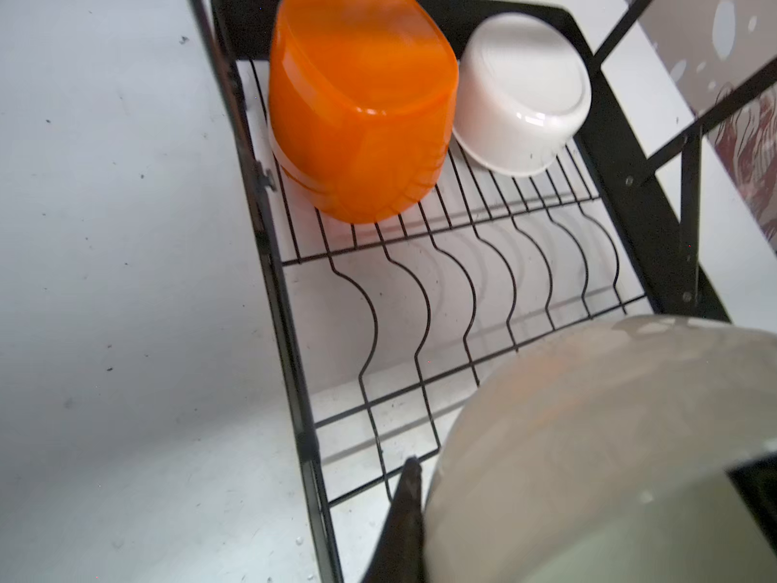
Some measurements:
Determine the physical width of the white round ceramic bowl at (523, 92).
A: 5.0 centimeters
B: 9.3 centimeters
B
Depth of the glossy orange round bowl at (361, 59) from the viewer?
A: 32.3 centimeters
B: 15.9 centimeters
B
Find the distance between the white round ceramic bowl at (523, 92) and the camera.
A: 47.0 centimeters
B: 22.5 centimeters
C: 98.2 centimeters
B
